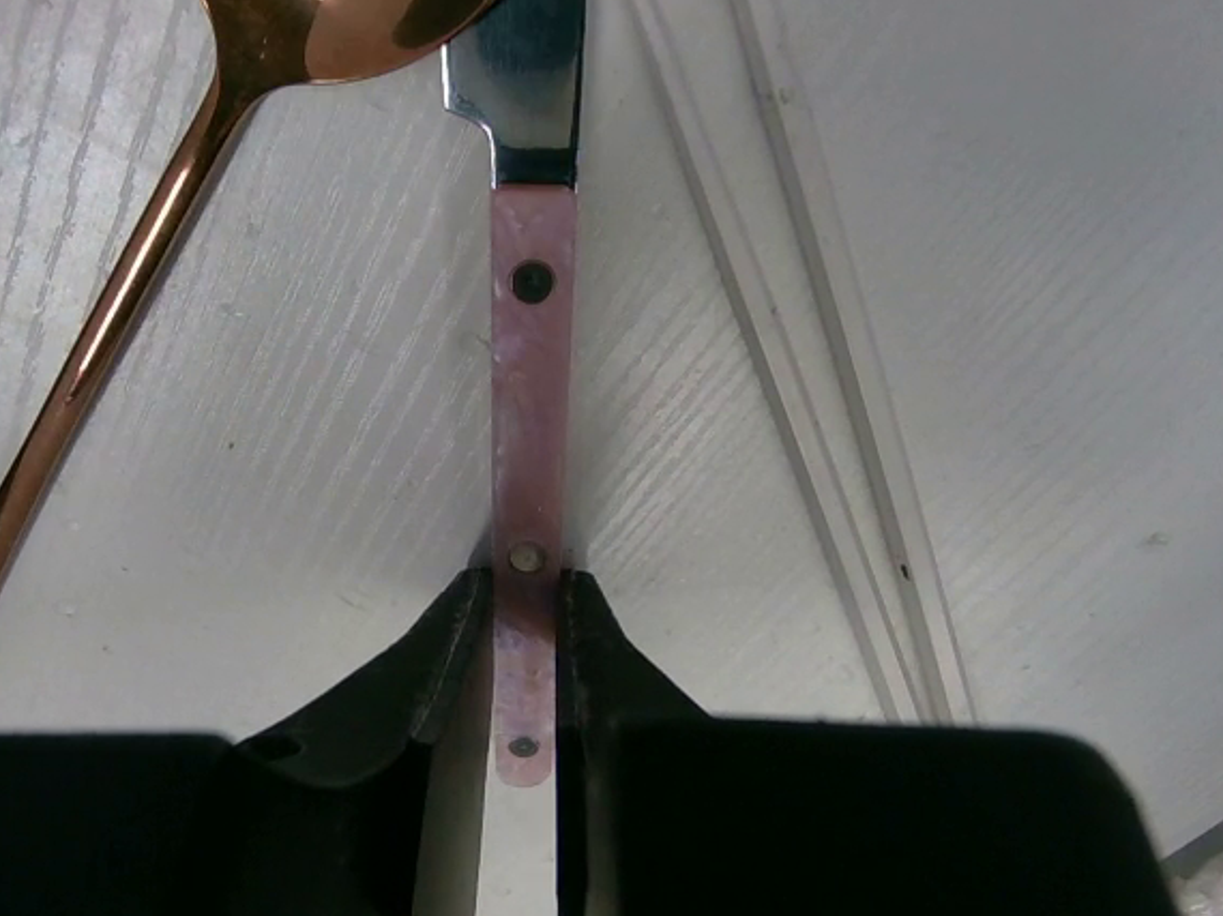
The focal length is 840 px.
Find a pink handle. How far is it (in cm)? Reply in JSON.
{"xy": [533, 217], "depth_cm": 11.0}
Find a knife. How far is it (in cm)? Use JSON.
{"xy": [513, 67], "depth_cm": 10.1}
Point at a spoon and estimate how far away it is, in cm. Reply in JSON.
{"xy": [290, 24], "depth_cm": 9.8}
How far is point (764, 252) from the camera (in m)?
0.118
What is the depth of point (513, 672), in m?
0.153
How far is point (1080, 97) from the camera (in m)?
0.110
